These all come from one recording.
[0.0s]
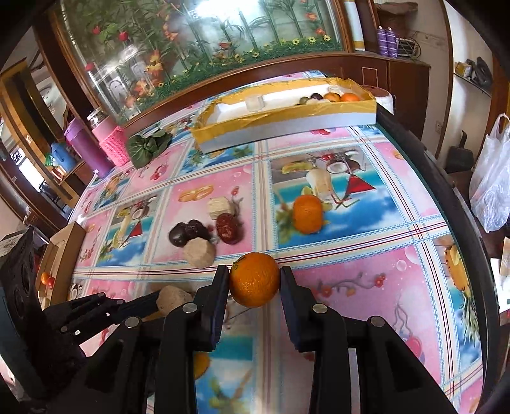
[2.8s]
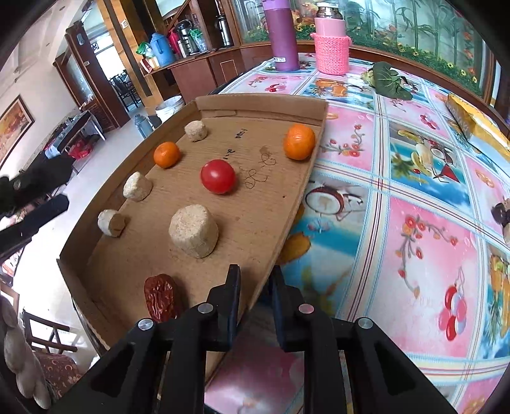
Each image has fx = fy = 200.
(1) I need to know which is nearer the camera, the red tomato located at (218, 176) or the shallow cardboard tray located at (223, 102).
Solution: the red tomato
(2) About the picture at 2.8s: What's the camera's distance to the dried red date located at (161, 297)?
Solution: 110 mm
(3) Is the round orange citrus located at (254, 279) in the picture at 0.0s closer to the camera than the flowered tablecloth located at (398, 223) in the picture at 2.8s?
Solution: yes
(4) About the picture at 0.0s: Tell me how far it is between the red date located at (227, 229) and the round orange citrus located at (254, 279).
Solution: 77 mm
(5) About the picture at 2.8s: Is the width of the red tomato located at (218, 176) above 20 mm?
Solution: yes
